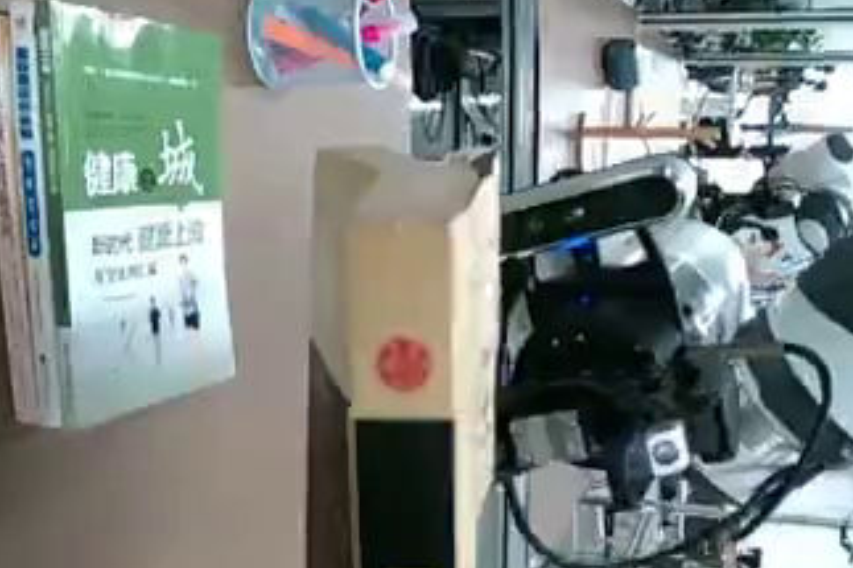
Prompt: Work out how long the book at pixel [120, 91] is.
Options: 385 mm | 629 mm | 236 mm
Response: 236 mm

